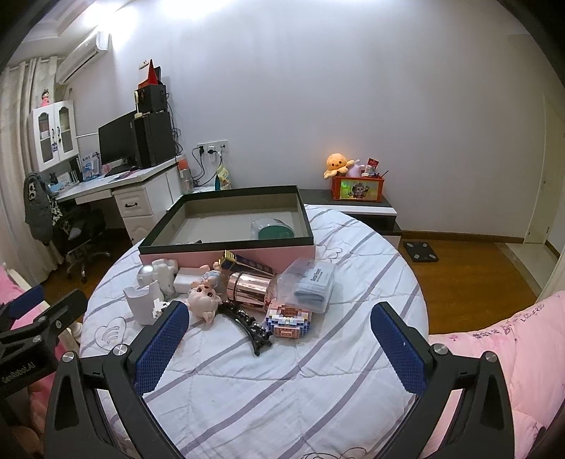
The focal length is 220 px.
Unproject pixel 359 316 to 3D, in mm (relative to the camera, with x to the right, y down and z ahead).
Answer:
(100, 91, 244)

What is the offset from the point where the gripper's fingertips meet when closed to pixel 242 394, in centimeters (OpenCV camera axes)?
(-3.5, 11.0, 4.1)

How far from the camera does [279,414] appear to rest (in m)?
0.152

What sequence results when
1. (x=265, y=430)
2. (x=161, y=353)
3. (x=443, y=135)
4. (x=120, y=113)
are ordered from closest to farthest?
(x=161, y=353), (x=265, y=430), (x=443, y=135), (x=120, y=113)

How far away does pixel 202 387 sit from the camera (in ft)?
0.572

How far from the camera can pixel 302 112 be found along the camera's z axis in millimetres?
1262

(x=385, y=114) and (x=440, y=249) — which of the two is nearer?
(x=385, y=114)

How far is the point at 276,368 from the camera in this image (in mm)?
195

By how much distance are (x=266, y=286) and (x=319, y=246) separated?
6.25 inches

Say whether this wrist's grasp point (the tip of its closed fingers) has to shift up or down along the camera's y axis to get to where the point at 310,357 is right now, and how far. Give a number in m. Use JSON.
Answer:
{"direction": "down", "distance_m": 0.084}

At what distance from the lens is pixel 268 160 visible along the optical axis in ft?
4.806

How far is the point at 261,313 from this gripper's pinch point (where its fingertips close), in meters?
0.146

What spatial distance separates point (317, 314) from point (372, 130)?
57.31 inches

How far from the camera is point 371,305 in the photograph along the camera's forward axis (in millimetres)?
256

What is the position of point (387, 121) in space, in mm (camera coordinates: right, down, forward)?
(756, -839, 1209)

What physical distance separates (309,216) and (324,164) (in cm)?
111.3

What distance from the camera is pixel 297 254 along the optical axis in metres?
0.310

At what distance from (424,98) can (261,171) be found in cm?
136.8

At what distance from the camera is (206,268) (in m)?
0.286

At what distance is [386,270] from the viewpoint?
30.9 cm

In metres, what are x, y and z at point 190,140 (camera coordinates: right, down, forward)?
(-0.661, -0.767, 1.419)

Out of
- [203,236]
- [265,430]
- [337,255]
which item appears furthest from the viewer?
[203,236]

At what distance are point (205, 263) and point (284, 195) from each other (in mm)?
265

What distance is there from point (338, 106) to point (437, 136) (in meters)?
0.814

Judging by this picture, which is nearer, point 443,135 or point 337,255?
point 337,255

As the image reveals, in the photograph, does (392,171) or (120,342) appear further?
(392,171)

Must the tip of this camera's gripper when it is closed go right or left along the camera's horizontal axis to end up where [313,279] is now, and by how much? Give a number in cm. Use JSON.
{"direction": "right", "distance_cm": 3.8}
